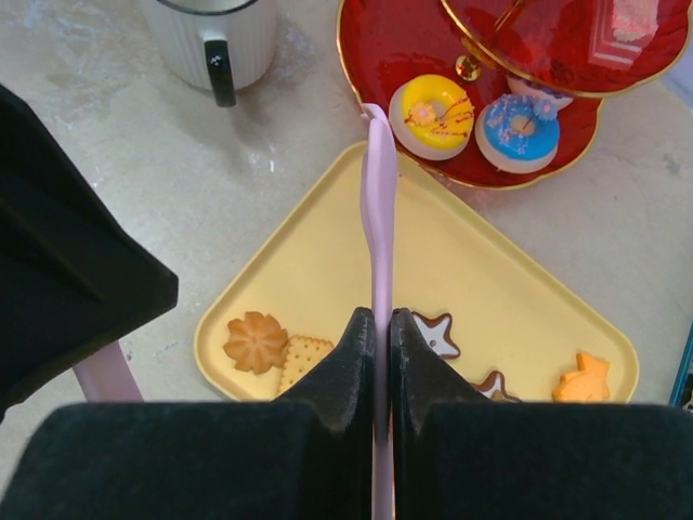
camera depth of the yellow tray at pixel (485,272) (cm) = 37.5
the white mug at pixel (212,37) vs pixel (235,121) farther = pixel (235,121)
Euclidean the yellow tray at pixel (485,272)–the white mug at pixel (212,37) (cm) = 25.5
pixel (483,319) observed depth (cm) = 36.7
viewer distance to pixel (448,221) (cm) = 37.8
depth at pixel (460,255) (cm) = 37.4
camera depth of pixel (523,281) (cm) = 37.8
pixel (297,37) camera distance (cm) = 39.0
